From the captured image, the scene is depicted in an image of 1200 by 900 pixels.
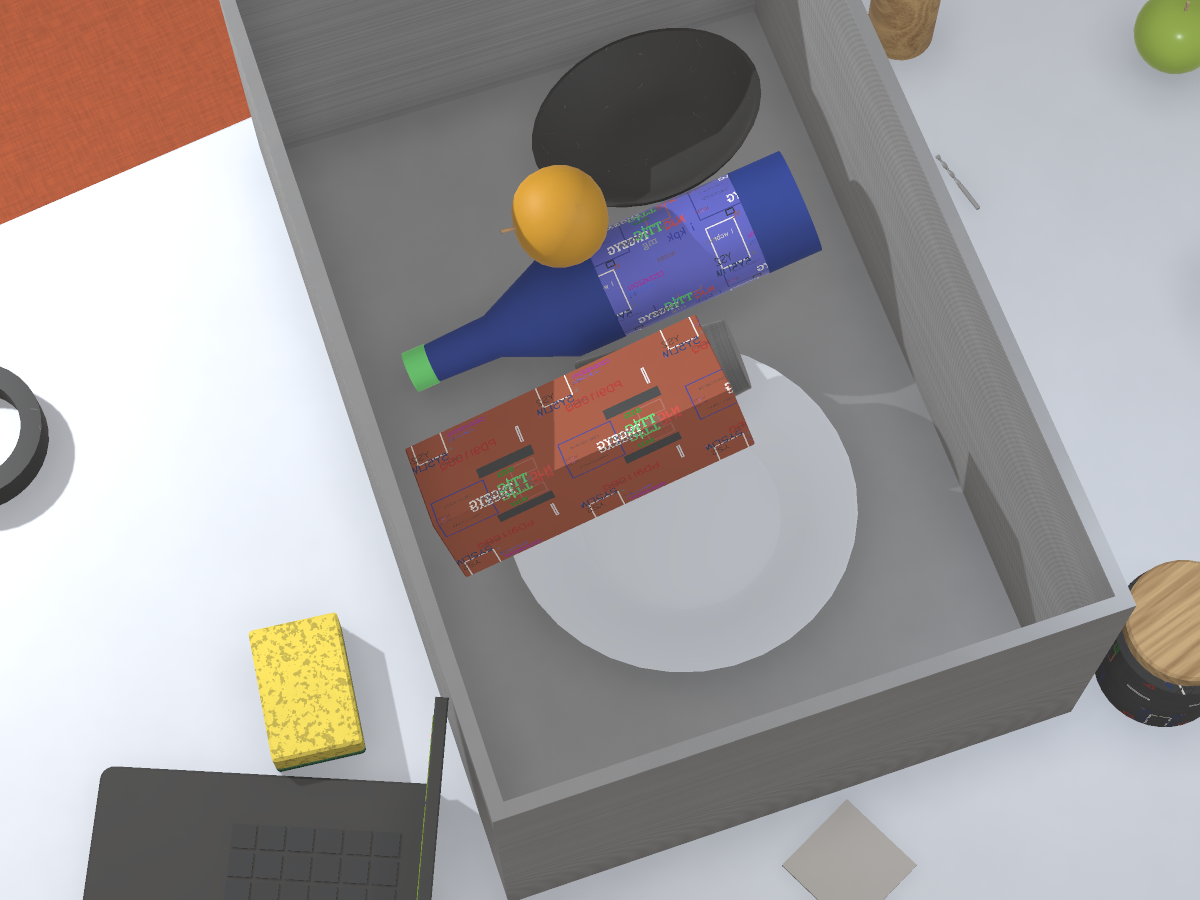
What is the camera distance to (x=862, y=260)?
1743 mm

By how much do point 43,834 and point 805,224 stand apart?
658 millimetres

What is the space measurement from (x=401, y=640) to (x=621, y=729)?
16.4 cm

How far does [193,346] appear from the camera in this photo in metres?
1.723

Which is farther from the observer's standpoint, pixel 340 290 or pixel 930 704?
pixel 340 290

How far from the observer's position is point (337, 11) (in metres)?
1.644

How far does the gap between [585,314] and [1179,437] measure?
1.413 ft

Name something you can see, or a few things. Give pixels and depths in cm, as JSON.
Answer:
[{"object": "box", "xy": [579, 446], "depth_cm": 152.8}]

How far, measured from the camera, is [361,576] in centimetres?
165.5

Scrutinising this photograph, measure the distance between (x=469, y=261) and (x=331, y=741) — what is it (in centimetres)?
37.9

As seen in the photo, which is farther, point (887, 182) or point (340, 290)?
point (340, 290)

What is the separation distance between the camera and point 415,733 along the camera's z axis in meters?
1.611

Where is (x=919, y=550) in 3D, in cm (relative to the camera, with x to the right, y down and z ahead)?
(22.2, 7.0, 165.6)

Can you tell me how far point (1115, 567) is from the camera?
142.0 cm

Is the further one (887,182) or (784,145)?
(784,145)

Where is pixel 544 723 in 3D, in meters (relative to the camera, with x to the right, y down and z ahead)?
(-0.037, 0.184, 1.610)

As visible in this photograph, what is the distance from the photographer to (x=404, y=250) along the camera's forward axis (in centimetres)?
174.9

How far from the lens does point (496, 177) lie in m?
1.772
